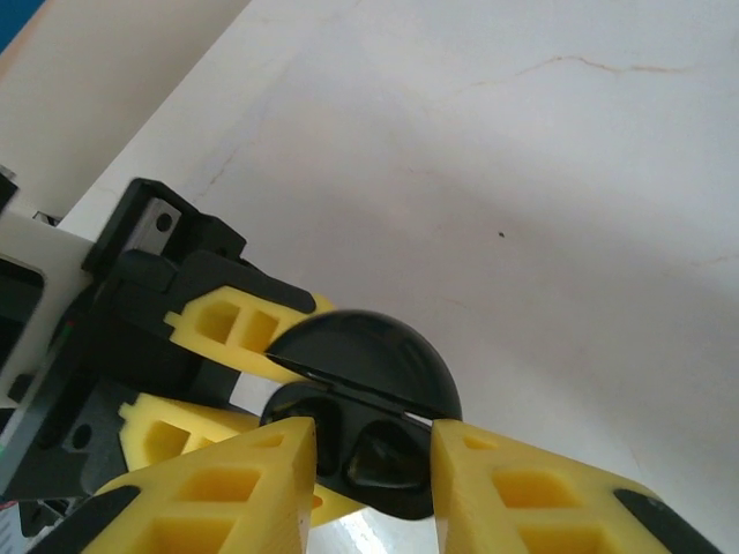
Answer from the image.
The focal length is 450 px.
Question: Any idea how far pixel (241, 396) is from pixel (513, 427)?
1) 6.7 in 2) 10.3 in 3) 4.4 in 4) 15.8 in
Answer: 1

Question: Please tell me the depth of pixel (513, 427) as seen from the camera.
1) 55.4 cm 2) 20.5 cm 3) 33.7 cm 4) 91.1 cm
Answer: 2

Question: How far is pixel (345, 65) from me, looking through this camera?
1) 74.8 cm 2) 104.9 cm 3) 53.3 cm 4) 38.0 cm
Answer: 4

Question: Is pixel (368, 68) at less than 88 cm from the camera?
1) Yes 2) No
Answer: 1

